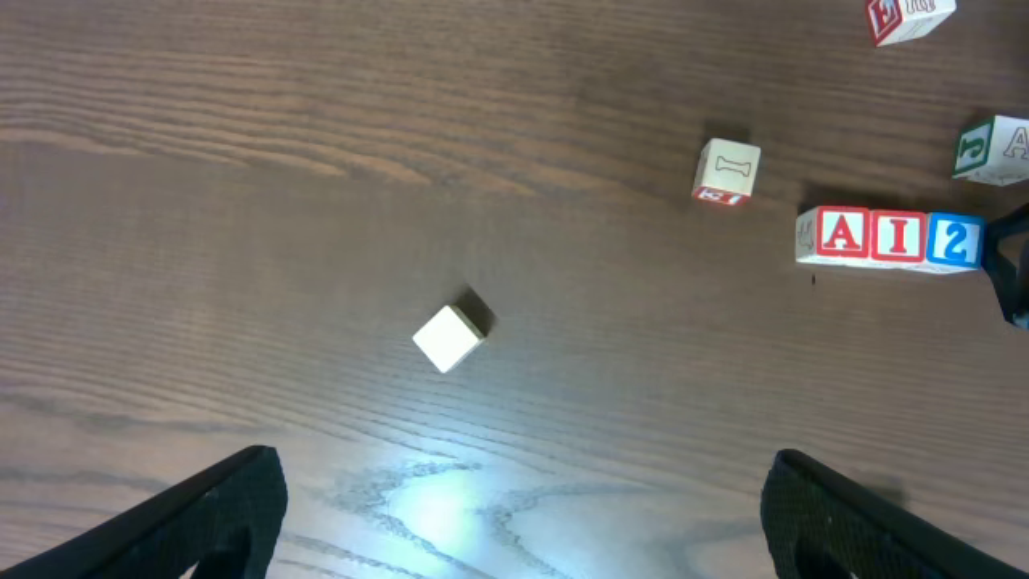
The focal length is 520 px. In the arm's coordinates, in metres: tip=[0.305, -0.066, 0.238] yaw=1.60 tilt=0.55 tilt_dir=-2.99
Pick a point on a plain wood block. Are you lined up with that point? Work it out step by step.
Plain wood block: pixel (447, 336)
Spot straight below the gripper: (545, 374)
Gap right in the image ~ -0.058 m
Gap up in the image ~ 0.024 m
Image right, in the arm's axes = (cos(yaw), sin(yaw)) = (cos(1.60), sin(1.60)) = (-0.029, 1.000)
Image up, in the arm's axes = (-sin(yaw), cos(yaw)) = (-1.000, -0.029)
Move = gap right * image right + gap up * image up = -0.058 * (-0.029, 1.000) + 0.024 * (-1.000, -0.029) = (-0.022, -0.059) m
New position = tip + move = (0.305, -0.066) + (-0.022, -0.059) = (0.283, -0.125) m
Length of the move = sqrt((-0.022)**2 + (-0.059)**2) = 0.063 m
Lined up (within 0.02 m)? 0.063 >= 0.02, so no
